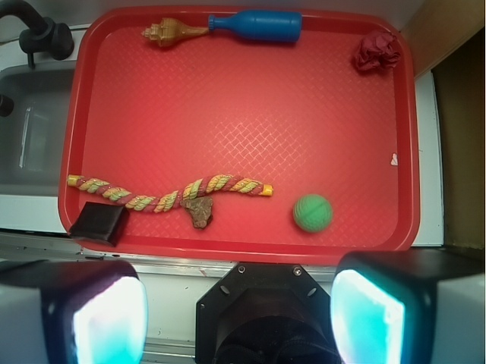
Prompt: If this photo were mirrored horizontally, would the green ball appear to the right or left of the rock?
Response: Left.

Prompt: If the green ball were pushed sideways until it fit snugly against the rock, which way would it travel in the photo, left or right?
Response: Left.

